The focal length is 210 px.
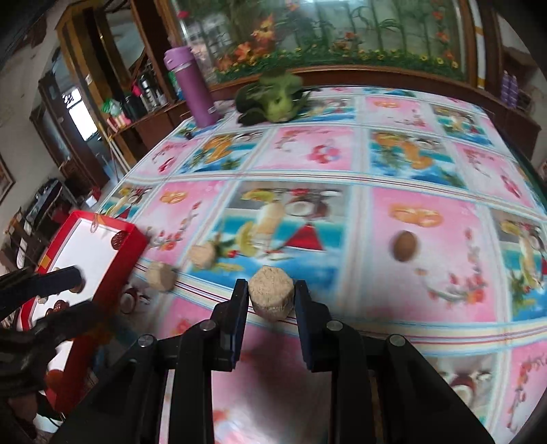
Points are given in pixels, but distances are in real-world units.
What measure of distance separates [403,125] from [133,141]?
2.215m

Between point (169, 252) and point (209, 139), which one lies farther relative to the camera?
point (209, 139)

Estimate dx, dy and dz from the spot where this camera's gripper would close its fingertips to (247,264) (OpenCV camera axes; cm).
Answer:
(-2.0, -1.0, 3.9)

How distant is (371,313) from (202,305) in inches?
4.88

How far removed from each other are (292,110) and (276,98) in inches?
1.40

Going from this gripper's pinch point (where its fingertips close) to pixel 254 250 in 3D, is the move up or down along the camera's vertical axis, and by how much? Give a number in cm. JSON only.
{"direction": "up", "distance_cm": 2.1}

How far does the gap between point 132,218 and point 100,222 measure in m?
0.054

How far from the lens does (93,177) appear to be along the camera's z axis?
2.472 m

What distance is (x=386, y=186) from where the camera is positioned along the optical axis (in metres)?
0.185

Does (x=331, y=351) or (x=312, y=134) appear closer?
(x=331, y=351)

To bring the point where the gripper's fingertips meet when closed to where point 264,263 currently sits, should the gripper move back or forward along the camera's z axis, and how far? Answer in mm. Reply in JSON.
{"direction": "forward", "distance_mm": 36}

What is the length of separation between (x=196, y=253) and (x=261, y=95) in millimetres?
277

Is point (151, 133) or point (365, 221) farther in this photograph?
point (151, 133)

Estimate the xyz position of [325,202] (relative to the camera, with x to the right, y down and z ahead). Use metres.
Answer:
(0.051, -0.026, 0.190)

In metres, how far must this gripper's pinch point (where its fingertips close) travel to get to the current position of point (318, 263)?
0.044

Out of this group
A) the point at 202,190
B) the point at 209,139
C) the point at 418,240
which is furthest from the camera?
the point at 209,139

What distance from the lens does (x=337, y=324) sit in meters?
0.078

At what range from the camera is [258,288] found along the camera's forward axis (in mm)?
110

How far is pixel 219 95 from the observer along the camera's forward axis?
3.715 feet

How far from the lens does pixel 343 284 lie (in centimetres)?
13.8

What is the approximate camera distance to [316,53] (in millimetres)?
850

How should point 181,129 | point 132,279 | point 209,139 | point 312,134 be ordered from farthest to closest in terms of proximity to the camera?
point 181,129 → point 209,139 → point 312,134 → point 132,279

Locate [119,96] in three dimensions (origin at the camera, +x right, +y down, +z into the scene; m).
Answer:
(-1.459, -1.295, 1.313)

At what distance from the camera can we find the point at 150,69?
1.135m

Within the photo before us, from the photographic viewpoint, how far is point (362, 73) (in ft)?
2.592

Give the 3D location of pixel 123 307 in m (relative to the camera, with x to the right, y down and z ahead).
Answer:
(-0.149, 0.077, 0.166)
